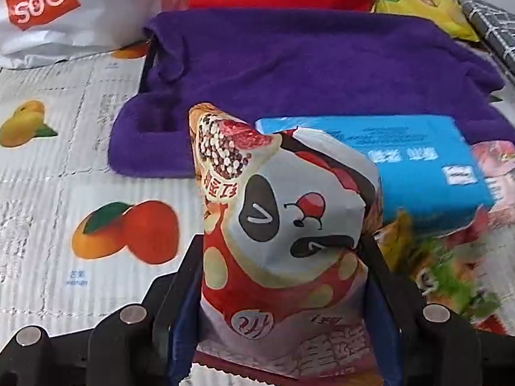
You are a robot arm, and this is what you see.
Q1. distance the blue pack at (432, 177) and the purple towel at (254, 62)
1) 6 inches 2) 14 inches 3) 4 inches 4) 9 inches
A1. 4)

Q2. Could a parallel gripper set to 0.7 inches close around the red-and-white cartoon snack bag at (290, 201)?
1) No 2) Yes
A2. 1)

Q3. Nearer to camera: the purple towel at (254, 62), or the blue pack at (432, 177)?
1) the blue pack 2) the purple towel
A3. 1)

